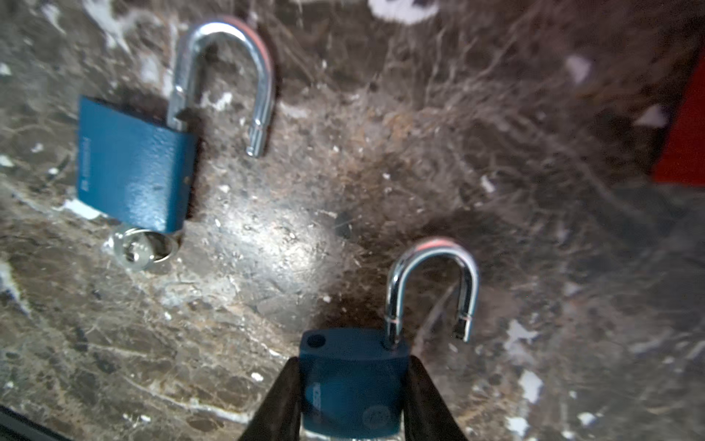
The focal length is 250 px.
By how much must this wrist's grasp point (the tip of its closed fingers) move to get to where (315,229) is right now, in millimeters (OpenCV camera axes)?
(-12, -50, 2)

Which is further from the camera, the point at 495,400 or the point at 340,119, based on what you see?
the point at 495,400

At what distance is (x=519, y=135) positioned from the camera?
8.2 centimetres

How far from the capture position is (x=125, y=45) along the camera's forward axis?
86mm

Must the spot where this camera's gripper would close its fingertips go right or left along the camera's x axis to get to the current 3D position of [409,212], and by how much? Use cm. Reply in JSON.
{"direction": "right", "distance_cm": 2.3}

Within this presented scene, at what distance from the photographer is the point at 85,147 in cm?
8.3

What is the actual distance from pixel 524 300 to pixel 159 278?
151 millimetres

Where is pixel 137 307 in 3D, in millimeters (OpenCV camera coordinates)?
(-97, 34, 113)

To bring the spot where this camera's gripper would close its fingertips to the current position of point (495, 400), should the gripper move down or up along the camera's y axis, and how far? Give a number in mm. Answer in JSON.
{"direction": "down", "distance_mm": 19}

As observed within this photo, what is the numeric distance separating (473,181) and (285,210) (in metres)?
0.069

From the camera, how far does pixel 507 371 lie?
0.338 ft

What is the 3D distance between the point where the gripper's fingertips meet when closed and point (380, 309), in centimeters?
2.5

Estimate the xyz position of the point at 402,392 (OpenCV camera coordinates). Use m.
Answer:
(0.017, 0.051, 0.082)

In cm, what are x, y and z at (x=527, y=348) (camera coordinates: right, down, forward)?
(7.2, 4.5, 10.0)

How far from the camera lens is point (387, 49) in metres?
0.079

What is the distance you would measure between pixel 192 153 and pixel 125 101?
0.033m

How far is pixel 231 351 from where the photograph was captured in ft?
0.373

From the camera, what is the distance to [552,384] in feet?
0.336

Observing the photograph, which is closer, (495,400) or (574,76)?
(574,76)

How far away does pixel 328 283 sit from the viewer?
10.1 cm

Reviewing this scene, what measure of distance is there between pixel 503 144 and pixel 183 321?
0.481ft

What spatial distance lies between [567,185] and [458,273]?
0.046 m

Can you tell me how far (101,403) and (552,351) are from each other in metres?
0.220

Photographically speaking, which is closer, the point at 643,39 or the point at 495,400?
the point at 643,39

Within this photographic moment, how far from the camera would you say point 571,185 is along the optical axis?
8.4 centimetres
